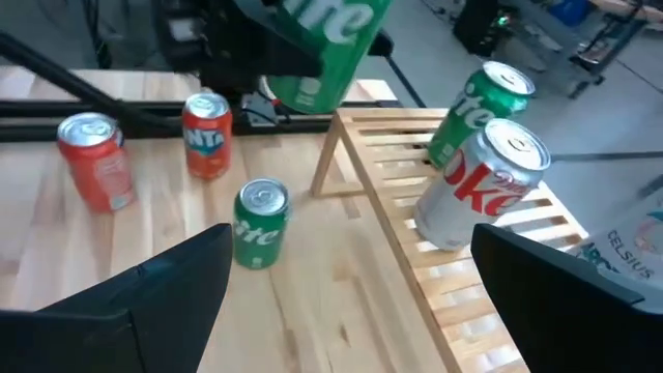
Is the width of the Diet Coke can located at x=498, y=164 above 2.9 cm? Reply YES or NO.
YES
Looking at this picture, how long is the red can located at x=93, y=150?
approximately 12.8 cm
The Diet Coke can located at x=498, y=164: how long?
approximately 12.7 cm
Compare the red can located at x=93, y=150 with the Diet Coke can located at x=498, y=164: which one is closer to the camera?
the Diet Coke can
